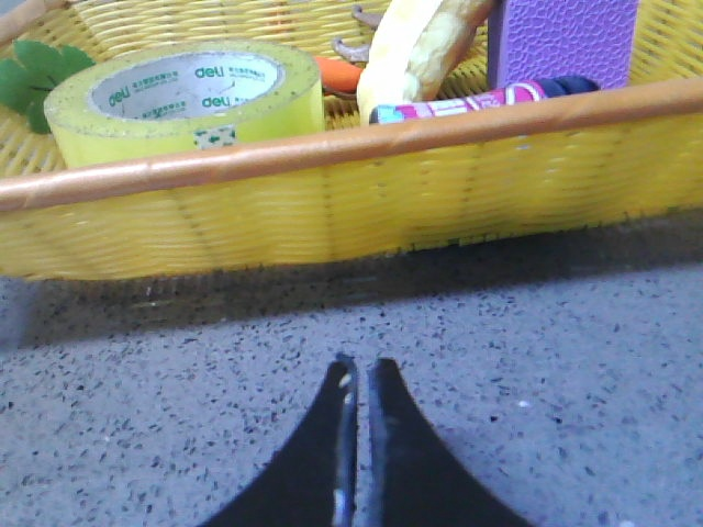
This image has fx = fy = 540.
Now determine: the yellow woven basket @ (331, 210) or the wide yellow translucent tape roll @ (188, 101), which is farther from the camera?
the wide yellow translucent tape roll
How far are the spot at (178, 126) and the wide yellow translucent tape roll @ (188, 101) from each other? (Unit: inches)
about 3.4 in
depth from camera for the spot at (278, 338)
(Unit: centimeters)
about 18.1 cm
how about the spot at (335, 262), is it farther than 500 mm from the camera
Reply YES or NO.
NO
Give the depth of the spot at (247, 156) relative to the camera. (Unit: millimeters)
about 143 mm
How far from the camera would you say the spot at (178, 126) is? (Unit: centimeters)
about 19.2 cm
